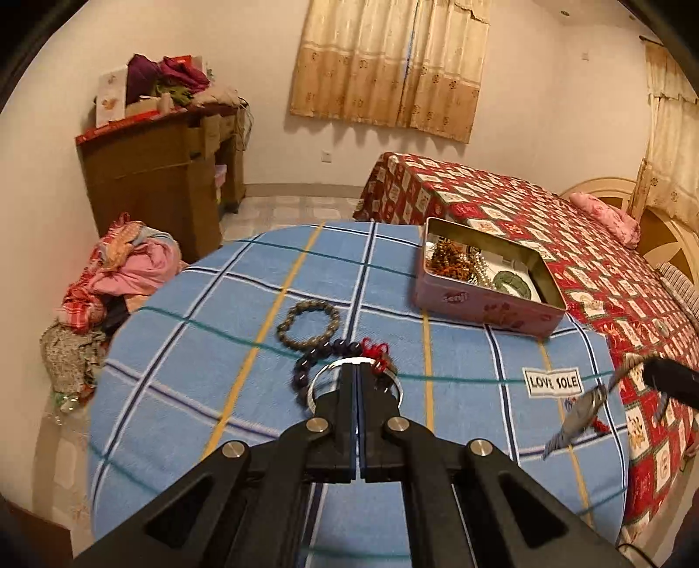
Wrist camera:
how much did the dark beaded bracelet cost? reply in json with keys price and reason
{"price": null, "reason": "can't tell the price from a photo"}
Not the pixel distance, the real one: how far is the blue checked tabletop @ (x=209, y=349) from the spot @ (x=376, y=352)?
0.147 meters
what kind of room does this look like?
it looks like a bedroom, with a bed, curtains and a table in front.
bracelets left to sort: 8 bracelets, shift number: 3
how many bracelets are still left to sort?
8 bracelets
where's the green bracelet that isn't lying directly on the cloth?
it's inside the open tin, next to some other beaded jewelry.
